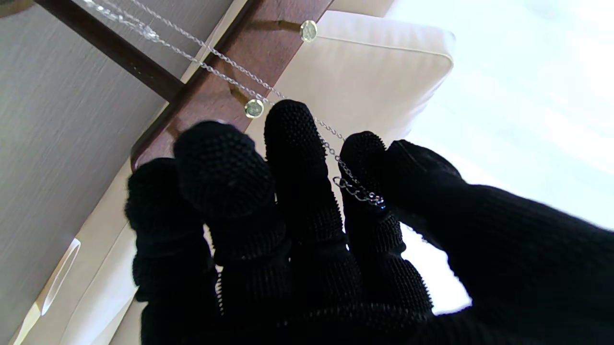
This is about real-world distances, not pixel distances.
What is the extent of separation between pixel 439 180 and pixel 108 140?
0.377m

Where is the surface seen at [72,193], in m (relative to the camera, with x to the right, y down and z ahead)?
(-0.297, 0.029, 0.319)

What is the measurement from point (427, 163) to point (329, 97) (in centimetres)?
25.5

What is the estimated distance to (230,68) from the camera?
0.139 m

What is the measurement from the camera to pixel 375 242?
107 millimetres

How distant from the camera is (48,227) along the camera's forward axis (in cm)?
31.8

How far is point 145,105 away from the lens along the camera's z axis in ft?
1.085

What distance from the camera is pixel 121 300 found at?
1.048 ft

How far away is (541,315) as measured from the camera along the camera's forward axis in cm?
5.0

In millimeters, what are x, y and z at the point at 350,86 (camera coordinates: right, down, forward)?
(45, -101, 314)

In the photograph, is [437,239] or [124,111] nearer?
[437,239]

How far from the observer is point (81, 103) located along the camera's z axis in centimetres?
25.9

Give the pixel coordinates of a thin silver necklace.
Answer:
(225, 59)

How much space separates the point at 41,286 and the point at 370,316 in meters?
0.524

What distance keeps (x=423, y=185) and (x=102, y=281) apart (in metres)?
0.413

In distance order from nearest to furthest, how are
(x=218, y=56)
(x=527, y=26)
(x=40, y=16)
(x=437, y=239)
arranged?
(x=437, y=239) < (x=218, y=56) < (x=40, y=16) < (x=527, y=26)

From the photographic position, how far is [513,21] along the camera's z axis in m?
0.289

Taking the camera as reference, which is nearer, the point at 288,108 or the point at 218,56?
the point at 288,108
